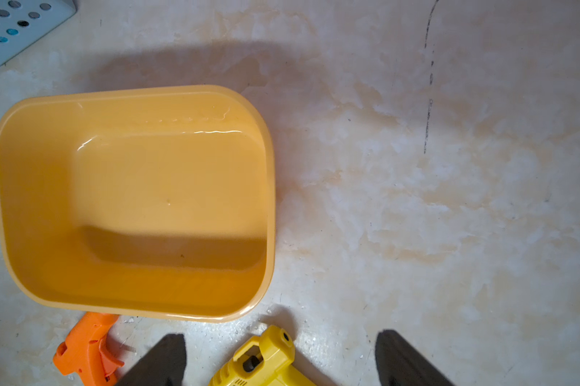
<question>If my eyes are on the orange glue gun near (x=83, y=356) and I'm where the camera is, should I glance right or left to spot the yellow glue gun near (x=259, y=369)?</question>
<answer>right</answer>
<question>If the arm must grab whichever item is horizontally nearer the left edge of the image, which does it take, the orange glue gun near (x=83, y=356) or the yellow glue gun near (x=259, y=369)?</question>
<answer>the orange glue gun</answer>
